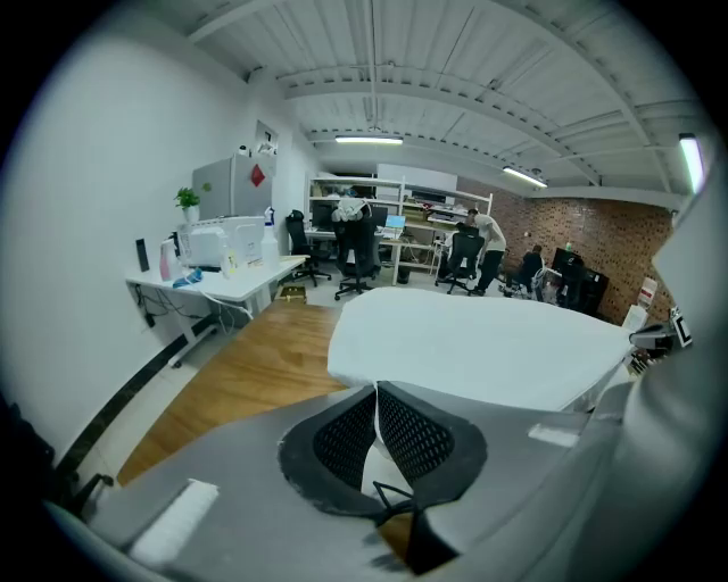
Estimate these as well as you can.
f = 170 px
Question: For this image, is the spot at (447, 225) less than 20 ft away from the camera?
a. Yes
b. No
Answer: a.

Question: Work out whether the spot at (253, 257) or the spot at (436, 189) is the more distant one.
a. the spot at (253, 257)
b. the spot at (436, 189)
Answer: b.

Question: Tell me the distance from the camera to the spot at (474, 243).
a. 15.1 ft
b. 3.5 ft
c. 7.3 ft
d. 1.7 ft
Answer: c.

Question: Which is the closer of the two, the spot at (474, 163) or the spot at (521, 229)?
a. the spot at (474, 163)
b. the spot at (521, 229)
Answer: a.

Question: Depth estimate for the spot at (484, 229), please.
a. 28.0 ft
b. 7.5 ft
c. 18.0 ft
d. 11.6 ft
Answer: b.

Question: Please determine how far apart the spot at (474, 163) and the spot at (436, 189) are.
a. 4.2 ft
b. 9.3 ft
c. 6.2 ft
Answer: a.

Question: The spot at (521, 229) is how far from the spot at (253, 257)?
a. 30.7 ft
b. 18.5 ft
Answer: b.

